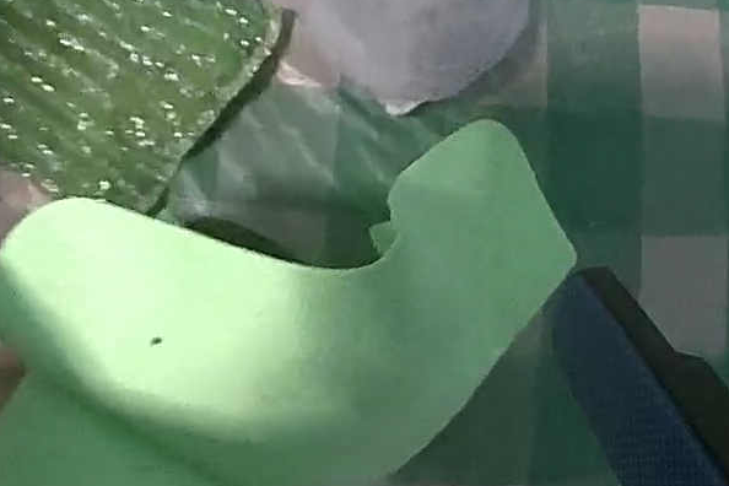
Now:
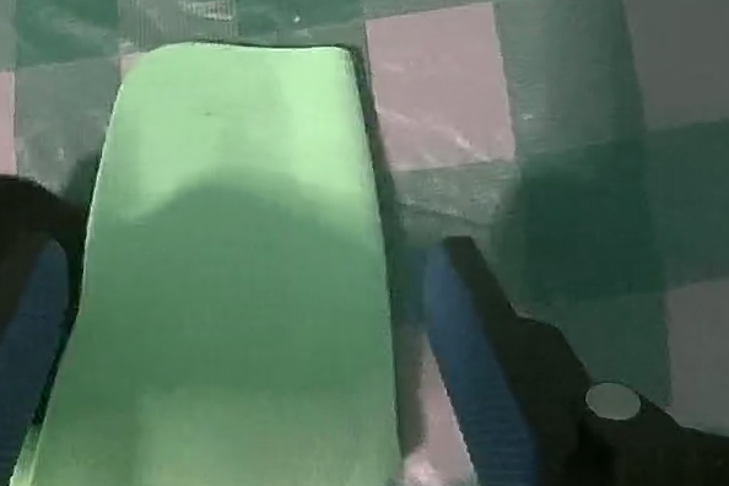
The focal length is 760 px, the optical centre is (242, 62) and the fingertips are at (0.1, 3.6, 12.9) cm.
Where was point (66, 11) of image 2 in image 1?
[391, 169]
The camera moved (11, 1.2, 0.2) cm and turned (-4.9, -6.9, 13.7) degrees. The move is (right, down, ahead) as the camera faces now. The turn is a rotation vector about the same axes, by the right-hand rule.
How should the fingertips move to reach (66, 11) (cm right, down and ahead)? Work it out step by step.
In image 1: (391, 169)
Lens distortion: small
Without the rotation = (391, 169) rotated by (4.9, 6.9, -13.7) degrees = (501, 56)
Disparity in x = 501 - 66 = 435 px
Pixels from centre = 501 - 242 = 259 px
Depth = (focal length * move right - pixels from centre * move ahead) / disparity = (760 * 11 - 259 * 0.2) / 435 = (8360 - 51.8) / 435 = 8308.2 / 435 = 19.1 cm
Right of the camera = (x - centre x) * depth / focal length = (66 - 242) * 19.1 / 760 = -4.4 cm
Down from the camera = (y - centre y) * depth / focal length = (11 - 62) * 19.1 / 760 = -1.3 cm
Offset = (right, down, depth) - fingertips = (-4.4, -1.3, 19.1) - (0.1, 3.6, 12.9) = (-4.5, -4.9, 6.2) cm
Would closing now pinch that exact spot? no
